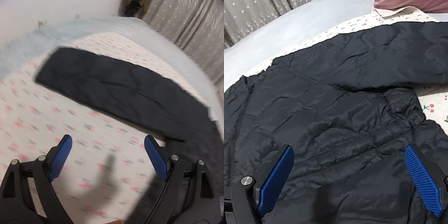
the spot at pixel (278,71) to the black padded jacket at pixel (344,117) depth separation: 0.170 m
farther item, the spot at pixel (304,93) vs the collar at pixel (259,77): the collar at pixel (259,77)
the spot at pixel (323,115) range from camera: 0.226 m
